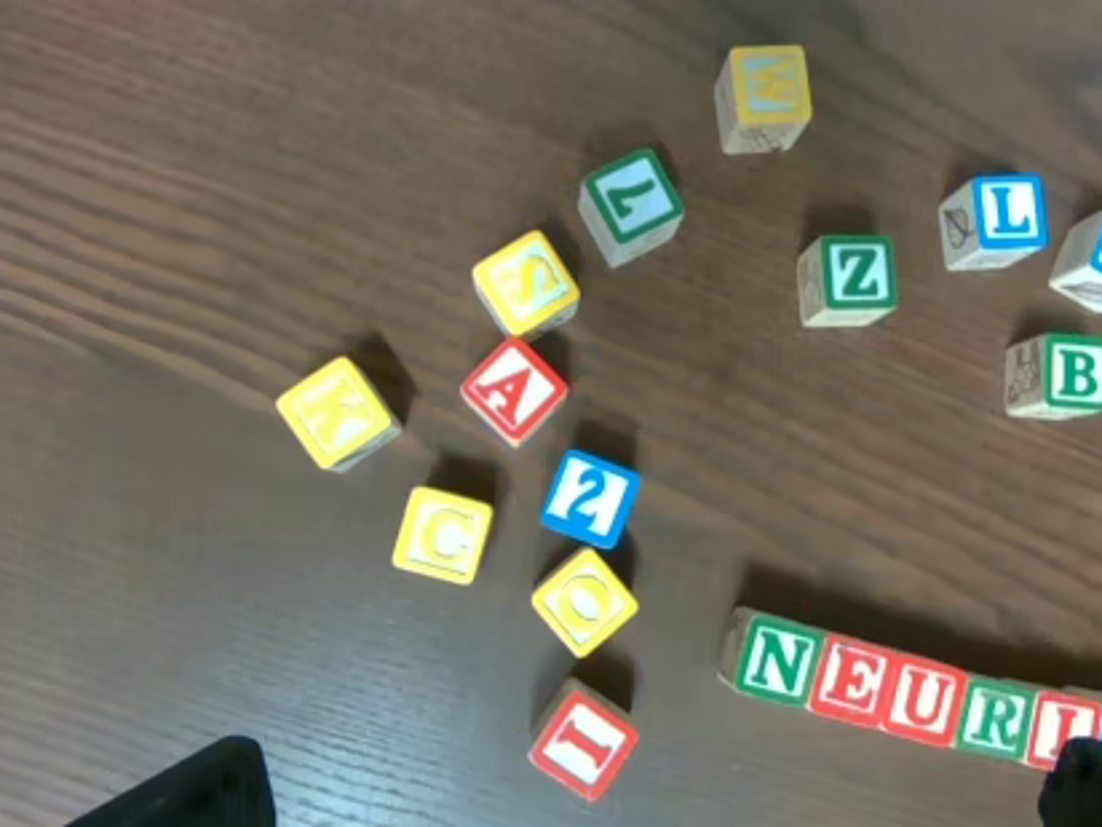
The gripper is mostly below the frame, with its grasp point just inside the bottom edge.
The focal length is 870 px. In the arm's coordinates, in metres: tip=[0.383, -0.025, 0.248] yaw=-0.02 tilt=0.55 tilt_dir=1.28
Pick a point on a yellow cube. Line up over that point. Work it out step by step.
Yellow cube: at (581, 600)
Where the gripper would land: (547, 618)
Gap right in the image: about 0.013 m
Gap up in the image: about 0.006 m
Image right, in the arm's axes = (cos(yaw), sin(yaw)) = (cos(-0.02), sin(-0.02)) = (1.000, -0.020)
Image up, in the arm's axes = (-sin(yaw), cos(yaw)) = (0.020, 1.000)
Move = gap right * image right + gap up * image up = 0.013 * (1.000, -0.020) + 0.006 * (0.020, 1.000) = (0.013, 0.006) m
New position = tip + move = (0.383, -0.025) + (0.013, 0.006) = (0.396, -0.019) m
Distance to move = sqrt(0.013^2 + 0.006^2) = 0.014 m
Lined up to begin with (within 0.02 m)? 0.014 < 0.02, so yes
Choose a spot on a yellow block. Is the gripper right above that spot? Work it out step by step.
Yellow block: at (445, 523)
Where the gripper would land: (547, 618)
Gap right in the image: about -0.037 m
Gap up in the image: about 0.034 m
Image right, in the arm's axes = (cos(yaw), sin(yaw)) = (cos(-0.02), sin(-0.02)) = (1.000, -0.020)
Image up, in the arm's axes = (-sin(yaw), cos(yaw)) = (0.020, 1.000)
Move = gap right * image right + gap up * image up = -0.037 * (1.000, -0.020) + 0.034 * (0.020, 1.000) = (-0.036, 0.035) m
New position = tip + move = (0.383, -0.025) + (-0.036, 0.035) = (0.347, 0.010) m
Distance to move = sqrt((-0.036)^2 + 0.035^2) = 0.050 m
Lined up (within 0.02 m)? 0.050 >= 0.02, so no
